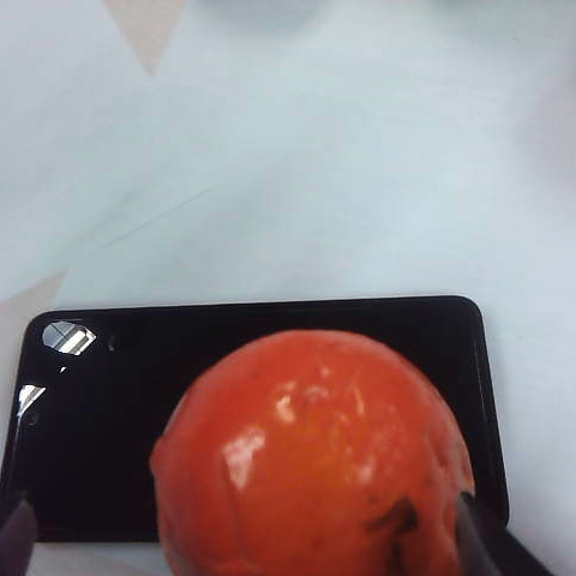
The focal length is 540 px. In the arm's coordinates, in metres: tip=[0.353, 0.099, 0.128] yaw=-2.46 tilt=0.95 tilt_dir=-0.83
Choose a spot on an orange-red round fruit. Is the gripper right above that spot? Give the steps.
Orange-red round fruit: pixel (311, 459)
Where the gripper would land: (253, 501)
Error right in the picture: about 0.012 m
Error up in the picture: about 0.008 m
Picture right, in the arm's axes = (cos(yaw), sin(yaw)) = (cos(-2.46), sin(-2.46)) = (-0.777, -0.630)
Picture up, in the arm's axes = (-sin(yaw), cos(yaw)) = (0.630, -0.777)
Move = error right * picture right + error up * picture up = 0.012 * (-0.777, -0.630) + 0.008 * (0.630, -0.777) = (-0.004, -0.014) m
Target = tip + move = (0.353, 0.099) + (-0.004, -0.014) = (0.349, 0.085) m
Distance to move = sqrt((-0.004)^2 + (-0.014)^2) = 0.015 m
Lined up (within 0.02 m)? 0.015 < 0.02, so yes
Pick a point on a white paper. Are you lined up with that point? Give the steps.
White paper: pixel (370, 149)
Where the gripper would land: (253, 501)
Error right in the picture: about 0.031 m
Error up in the picture: about 0.142 m
Picture right, in the arm's axes = (cos(yaw), sin(yaw)) = (cos(-2.46), sin(-2.46)) = (-0.777, -0.630)
Picture up, in the arm's axes = (-sin(yaw), cos(yaw)) = (0.630, -0.777)
Move = error right * picture right + error up * picture up = 0.031 * (-0.777, -0.630) + 0.142 * (0.630, -0.777) = (0.065, -0.130) m
Target = tip + move = (0.353, 0.099) + (0.065, -0.130) = (0.418, -0.031) m
Distance to move = sqrt(0.065^2 + (-0.130)^2) = 0.145 m
Lined up (within 0.02 m)? 0.145 >= 0.02, so no
